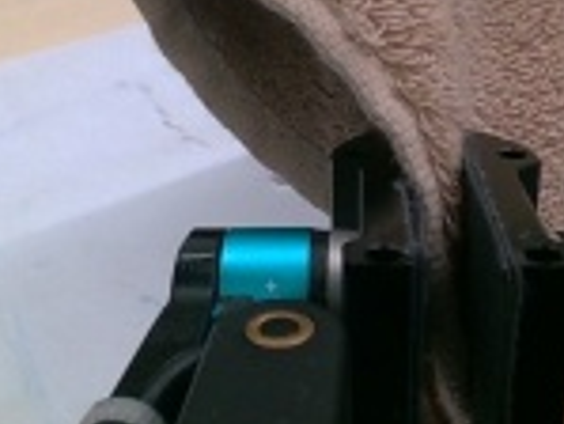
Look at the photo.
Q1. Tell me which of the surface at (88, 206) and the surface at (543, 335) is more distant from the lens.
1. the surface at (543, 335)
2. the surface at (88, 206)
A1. 2

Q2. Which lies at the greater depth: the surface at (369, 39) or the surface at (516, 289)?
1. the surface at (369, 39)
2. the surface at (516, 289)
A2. 1

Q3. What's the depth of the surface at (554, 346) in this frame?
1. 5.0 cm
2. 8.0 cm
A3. 2

